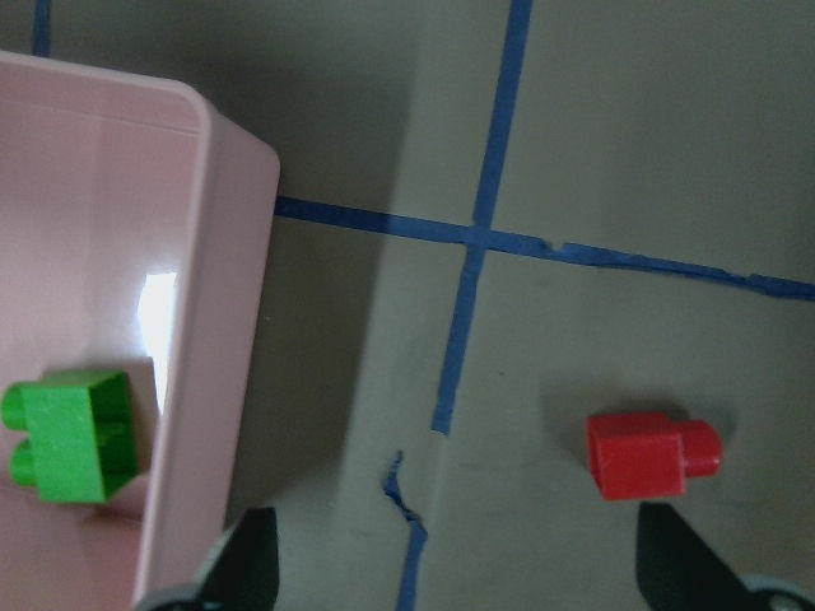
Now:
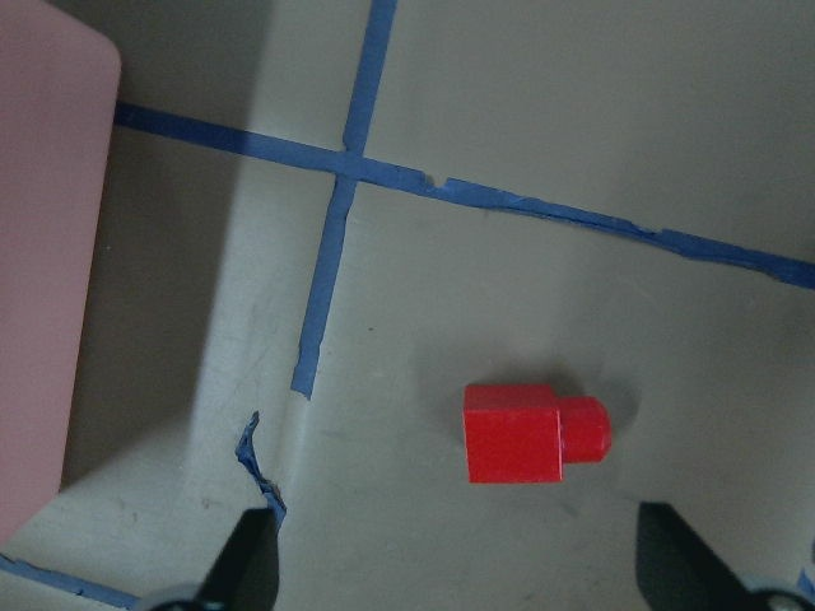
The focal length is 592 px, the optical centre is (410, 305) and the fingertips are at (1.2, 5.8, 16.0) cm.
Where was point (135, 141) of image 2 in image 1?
[290, 228]
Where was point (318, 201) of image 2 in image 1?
[453, 268]
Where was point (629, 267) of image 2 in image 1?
[724, 308]
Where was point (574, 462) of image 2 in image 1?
[691, 477]
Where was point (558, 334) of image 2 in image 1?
[664, 368]
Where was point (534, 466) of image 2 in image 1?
[660, 483]
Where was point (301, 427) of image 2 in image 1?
[440, 462]
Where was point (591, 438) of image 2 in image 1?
[706, 456]
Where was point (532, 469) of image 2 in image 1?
[658, 485]
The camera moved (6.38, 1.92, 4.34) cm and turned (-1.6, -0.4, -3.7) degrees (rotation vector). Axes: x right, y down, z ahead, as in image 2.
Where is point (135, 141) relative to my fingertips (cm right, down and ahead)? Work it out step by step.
Match in image 1: (290, 228)
Lens distortion: small
Without the rotation = (290, 228) rotated by (1.6, 0.4, 3.7) degrees = (300, 204)
Disparity in x = 300 - 135 = 165 px
Pixels from centre = 300 - 410 = -110 px
Depth = (focal length × move right - pixels from centre × move ahead) / disparity = (592 × 6.38 - (-110) × 4.34) / 165 = (3776.96 - (-477.4)) / 165 = 4254.36 / 165 = 25.8 cm
Right of the camera = (x - centre x) × depth / focal length = (135 - 410) × 25.8 / 592 = -12.0 cm
Down from the camera = (y - centre y) × depth / focal length = (141 - 305) × 25.8 / 592 = -7.1 cm
From the fingertips = (right, down, depth) - fingertips = (-12.0, -7.1, 25.8) - (1.2, 5.8, 16.0) = (-13.2, -12.9, 9.8) cm
If I closed now, would that point be between the fingertips? no
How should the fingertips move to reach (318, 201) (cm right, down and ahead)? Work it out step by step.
Match in image 1: (453, 268)
Lens distortion: small
Without the rotation = (453, 268) rotated by (1.6, 0.4, 3.7) degrees = (460, 254)
Disparity in x = 460 - 318 = 142 px
Pixels from centre = 460 - 410 = 50 px
Depth = (focal length × move right - pixels from centre × move ahead) / disparity = (592 × 6.38 - 50 × 4.34) / 142 = (3776.96 - 217) / 142 = 3559.96 / 142 = 25.1 cm
Right of the camera = (x - centre x) × depth / focal length = (318 - 410) × 25.1 / 592 = -3.9 cm
Down from the camera = (y - centre y) × depth / focal length = (201 - 305) × 25.1 / 592 = -4.4 cm
From the fingertips = (right, down, depth) - fingertips = (-3.9, -4.4, 25.1) - (1.2, 5.8, 16.0) = (-5.1, -10.2, 9.1) cm
If I closed now, would that point be between the fingertips? no
